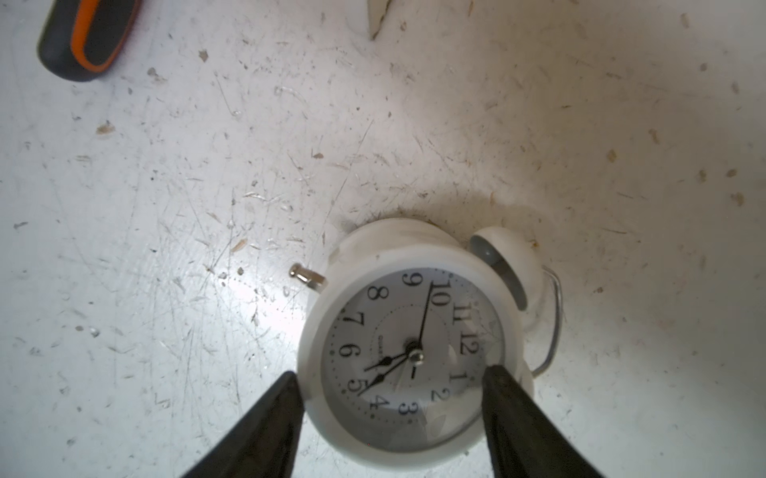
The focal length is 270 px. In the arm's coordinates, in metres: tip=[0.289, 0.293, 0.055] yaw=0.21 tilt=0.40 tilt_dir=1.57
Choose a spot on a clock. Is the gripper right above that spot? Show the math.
Clock: at (416, 304)
Going straight down, the gripper lands at: (391, 386)
Offset right in the picture ≈ 0.007 m
Offset up in the picture ≈ 0.029 m
Picture right, in the arm's axes = (cos(yaw), sin(yaw)) = (cos(0.21), sin(0.21)) = (0.978, 0.208)
Picture up, in the arm's axes = (-sin(yaw), cos(yaw)) = (-0.208, 0.978)
Move = offset right × picture right + offset up × picture up = 0.007 × (0.978, 0.208) + 0.029 × (-0.208, 0.978) = (0.001, 0.030) m
New position = tip + move = (0.289, 0.293) + (0.001, 0.030) = (0.290, 0.323) m
Length of the move = √(0.001² + 0.030²) = 0.030 m
Lined up (within 0.02 m)? 0.030 ≥ 0.02, so no
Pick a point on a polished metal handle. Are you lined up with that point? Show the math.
Polished metal handle: at (541, 369)
Going straight down, the gripper lands at: (391, 386)
Offset right in the picture ≈ 0.087 m
Offset up in the picture ≈ -0.023 m (measured parallel to the ground, though from here the point appears above the landing spot)
Picture right, in the arm's axes = (cos(yaw), sin(yaw)) = (cos(0.21), sin(0.21)) = (0.978, 0.208)
Picture up, in the arm's axes = (-sin(yaw), cos(yaw)) = (-0.208, 0.978)
Move = offset right × picture right + offset up × picture up = 0.087 × (0.978, 0.208) + (-0.023) × (-0.208, 0.978) = (0.090, -0.004) m
New position = tip + move = (0.289, 0.293) + (0.090, -0.004) = (0.379, 0.289) m
Length of the move = √(0.090² + (-0.004)²) = 0.090 m
Lined up (within 0.02 m)? 0.090 ≥ 0.02, so no
